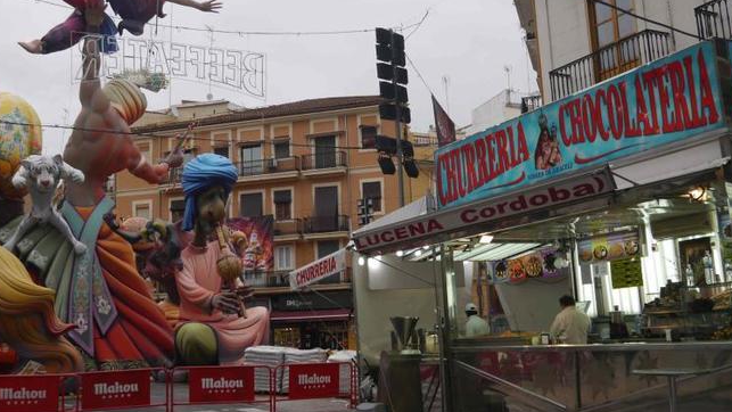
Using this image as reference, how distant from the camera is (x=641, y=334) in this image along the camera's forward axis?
10.8m

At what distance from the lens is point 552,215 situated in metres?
9.22

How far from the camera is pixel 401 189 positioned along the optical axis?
60.5 ft

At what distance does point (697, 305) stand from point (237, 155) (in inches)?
1543

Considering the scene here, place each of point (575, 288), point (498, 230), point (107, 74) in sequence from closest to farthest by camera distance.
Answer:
point (498, 230)
point (575, 288)
point (107, 74)

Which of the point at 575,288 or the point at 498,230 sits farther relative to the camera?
the point at 575,288

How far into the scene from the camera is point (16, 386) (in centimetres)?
1383

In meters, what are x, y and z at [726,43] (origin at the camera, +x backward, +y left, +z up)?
(-8.18, -3.65, 1.64)

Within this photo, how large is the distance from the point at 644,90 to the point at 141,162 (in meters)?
20.5

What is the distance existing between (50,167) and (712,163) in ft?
62.3

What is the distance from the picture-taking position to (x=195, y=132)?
46366 millimetres

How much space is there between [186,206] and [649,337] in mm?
19658

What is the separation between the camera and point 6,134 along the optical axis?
933 inches

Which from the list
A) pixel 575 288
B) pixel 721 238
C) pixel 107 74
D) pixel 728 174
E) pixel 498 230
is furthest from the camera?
pixel 107 74

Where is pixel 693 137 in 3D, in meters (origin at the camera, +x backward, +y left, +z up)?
(-7.97, -3.22, 0.68)

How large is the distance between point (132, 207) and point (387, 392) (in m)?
40.8

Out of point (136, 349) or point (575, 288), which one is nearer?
point (575, 288)

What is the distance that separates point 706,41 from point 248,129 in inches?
1617

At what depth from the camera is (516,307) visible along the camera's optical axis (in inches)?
712

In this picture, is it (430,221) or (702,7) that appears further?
(702,7)

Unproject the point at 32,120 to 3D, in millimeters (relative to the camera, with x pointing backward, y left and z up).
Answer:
(-24569, 10412, 2678)

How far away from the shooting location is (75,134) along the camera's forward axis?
24.9m

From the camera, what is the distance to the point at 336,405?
17280 millimetres
